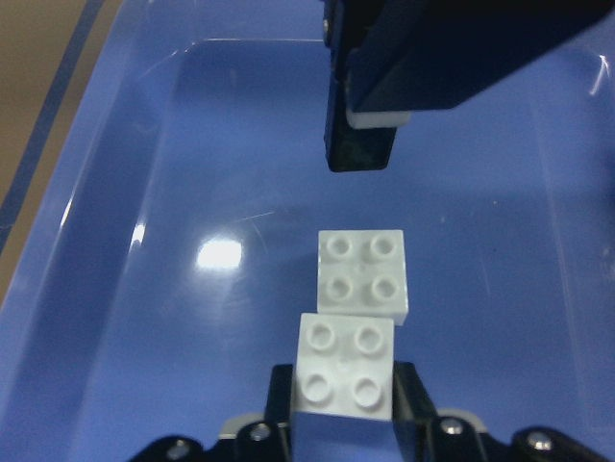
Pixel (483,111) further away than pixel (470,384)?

Yes

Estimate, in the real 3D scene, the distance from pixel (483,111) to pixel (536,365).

11.7 cm

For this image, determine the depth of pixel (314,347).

14.6 cm

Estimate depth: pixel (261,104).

22.5 cm

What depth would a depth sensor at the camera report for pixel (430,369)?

16.6 cm

